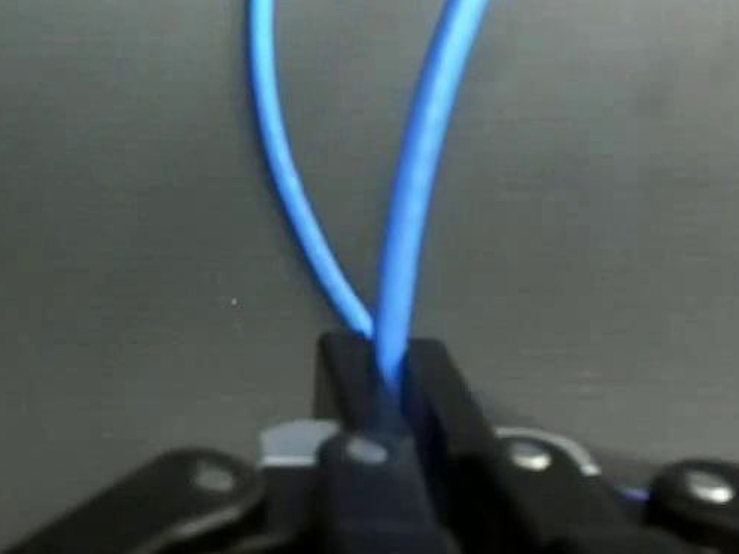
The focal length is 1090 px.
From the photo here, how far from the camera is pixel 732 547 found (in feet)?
0.396

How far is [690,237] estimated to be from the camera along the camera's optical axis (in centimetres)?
29.4

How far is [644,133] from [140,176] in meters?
0.126

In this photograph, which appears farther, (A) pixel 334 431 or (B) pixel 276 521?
(A) pixel 334 431

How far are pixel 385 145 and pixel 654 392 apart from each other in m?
0.097

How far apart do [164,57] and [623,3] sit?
11.2 centimetres

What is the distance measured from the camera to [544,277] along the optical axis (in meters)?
0.292

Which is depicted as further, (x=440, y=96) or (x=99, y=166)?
(x=99, y=166)

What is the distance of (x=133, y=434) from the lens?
28.7cm

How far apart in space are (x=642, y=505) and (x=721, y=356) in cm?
18.2

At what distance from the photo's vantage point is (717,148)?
29.0 centimetres

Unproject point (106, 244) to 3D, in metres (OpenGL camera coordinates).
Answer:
(-0.068, 0.008, -0.276)

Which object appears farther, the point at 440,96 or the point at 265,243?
the point at 265,243

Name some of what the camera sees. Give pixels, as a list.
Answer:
- cable (438,84)

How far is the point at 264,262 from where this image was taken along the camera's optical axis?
0.282m

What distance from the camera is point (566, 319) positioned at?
0.967 feet

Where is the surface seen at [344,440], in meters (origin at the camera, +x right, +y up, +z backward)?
(-0.003, -0.019, -0.131)

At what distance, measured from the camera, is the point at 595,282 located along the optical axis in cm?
29.3
